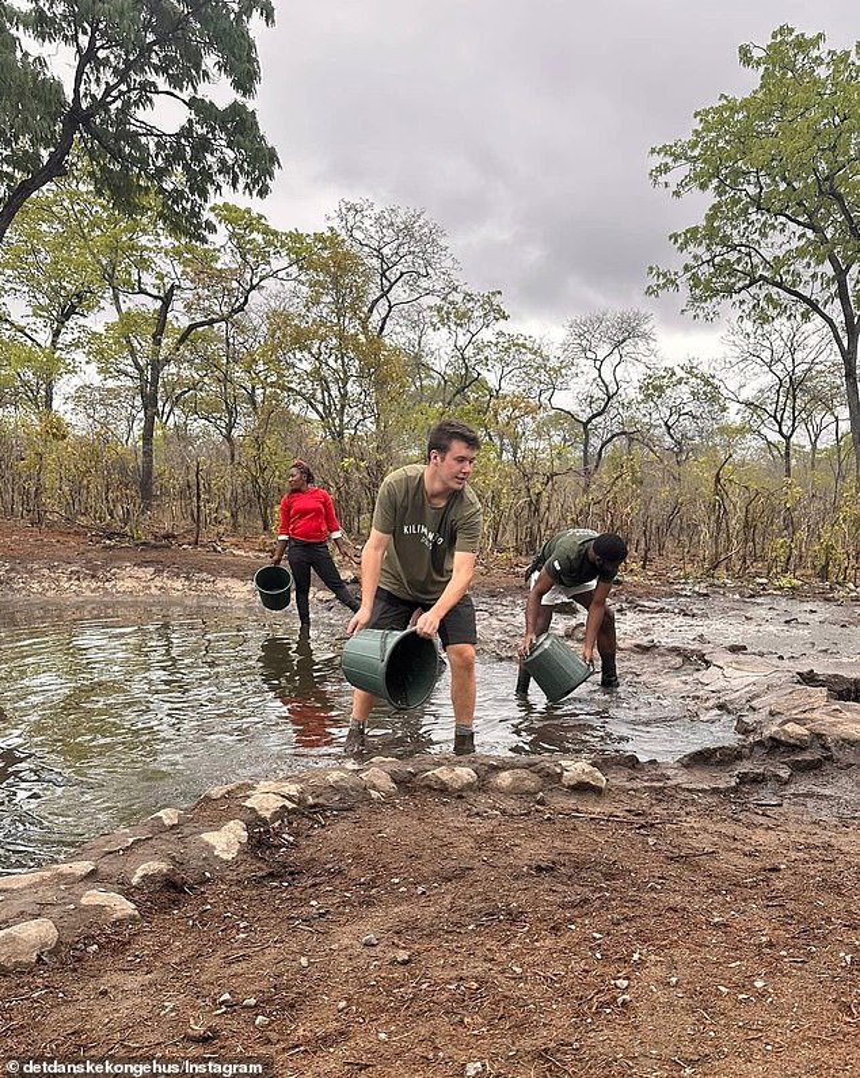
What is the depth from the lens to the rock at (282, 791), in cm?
321.3
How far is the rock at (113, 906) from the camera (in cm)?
235.2
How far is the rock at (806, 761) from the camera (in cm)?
407.4
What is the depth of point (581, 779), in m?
3.590
